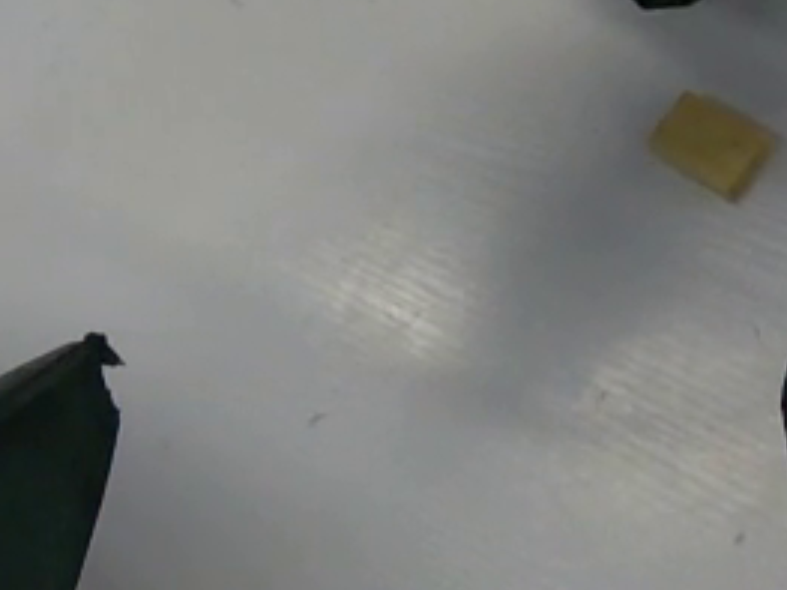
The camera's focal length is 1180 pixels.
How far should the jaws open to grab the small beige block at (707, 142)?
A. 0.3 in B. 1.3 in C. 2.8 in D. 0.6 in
B
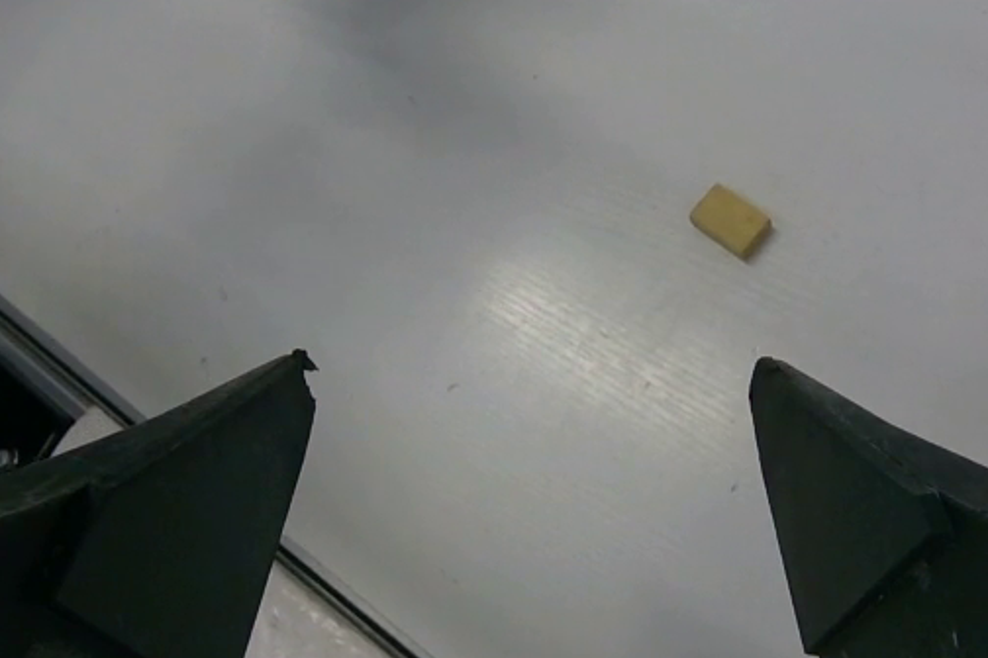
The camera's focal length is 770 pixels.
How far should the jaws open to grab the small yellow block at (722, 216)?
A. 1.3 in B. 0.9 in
B
